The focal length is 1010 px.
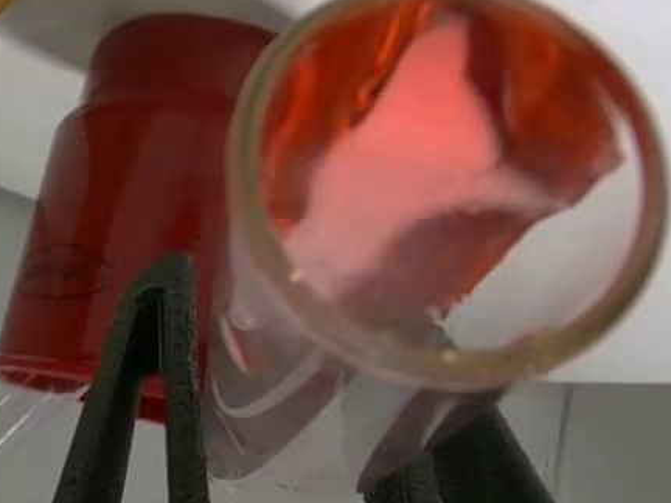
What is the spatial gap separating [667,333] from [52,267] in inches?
11.46

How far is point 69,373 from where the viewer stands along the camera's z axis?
0.684ft

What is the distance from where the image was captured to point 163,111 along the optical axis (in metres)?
0.226

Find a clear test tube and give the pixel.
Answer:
[434, 191]

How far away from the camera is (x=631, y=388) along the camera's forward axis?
0.656 m

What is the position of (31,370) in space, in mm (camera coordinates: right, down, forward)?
(-67, 26, 213)

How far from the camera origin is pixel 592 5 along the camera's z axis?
0.680 feet

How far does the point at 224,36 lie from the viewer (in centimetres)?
23.4

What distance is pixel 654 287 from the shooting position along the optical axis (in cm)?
37.8

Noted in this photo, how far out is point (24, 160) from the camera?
1.203ft

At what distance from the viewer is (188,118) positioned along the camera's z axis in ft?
0.739

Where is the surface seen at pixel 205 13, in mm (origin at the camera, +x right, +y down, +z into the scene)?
(-31, -55, 235)

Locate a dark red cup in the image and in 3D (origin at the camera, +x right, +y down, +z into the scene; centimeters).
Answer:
(121, 191), at (-4.8, -1.3, 22.0)
